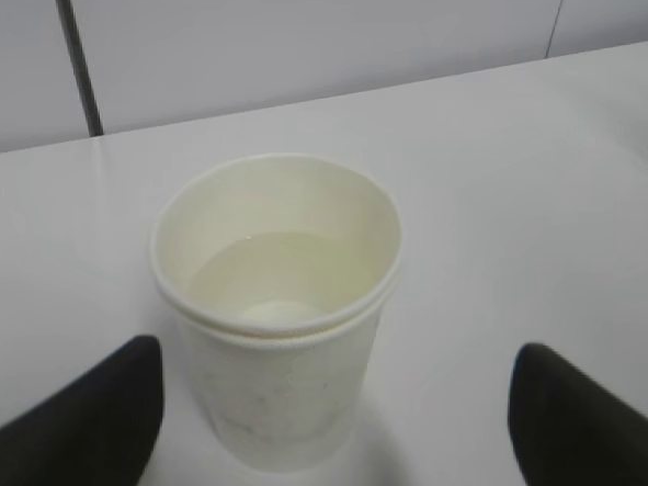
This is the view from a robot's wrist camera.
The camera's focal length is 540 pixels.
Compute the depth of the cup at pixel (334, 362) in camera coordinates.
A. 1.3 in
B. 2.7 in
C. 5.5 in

C

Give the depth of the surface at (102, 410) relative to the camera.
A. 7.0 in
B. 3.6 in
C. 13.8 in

B

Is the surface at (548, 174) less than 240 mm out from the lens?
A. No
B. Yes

A

